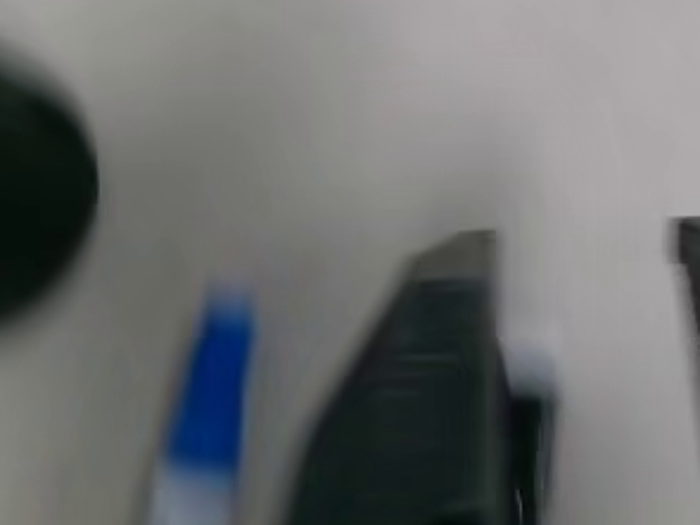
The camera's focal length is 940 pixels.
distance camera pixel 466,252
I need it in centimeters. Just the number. 9
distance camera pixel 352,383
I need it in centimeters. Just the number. 7
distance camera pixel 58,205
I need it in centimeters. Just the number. 18
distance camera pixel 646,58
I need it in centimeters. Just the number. 16
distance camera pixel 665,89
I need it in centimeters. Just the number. 16
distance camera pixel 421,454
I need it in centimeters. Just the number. 7
